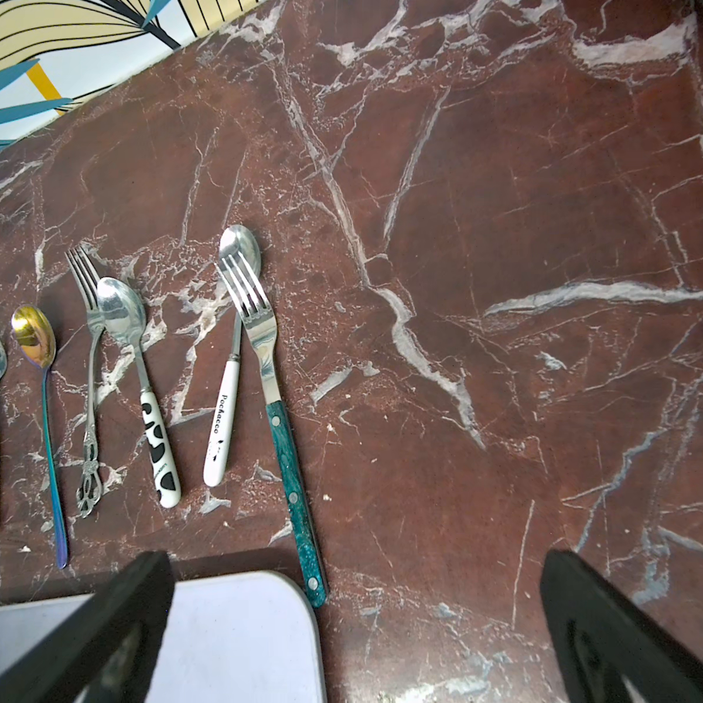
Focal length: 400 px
[INFO] claw tip to the teal-handled fork located at (293, 461) distance (millimetres): 162
